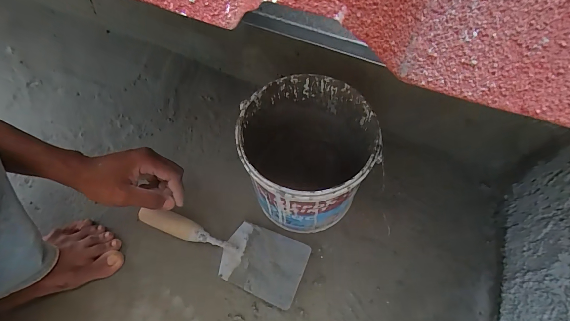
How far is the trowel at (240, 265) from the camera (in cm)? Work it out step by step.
Edges: (140, 208), (297, 287)
True span: about 28.5 cm
Apparent span = sqrt((297 - 140)^2 + (287 - 208)^2) = 176 px
Focal length: about 300 px
Depth = focal length * true span / apparent span = 300 * 28.5 / 176 = 48.6 cm
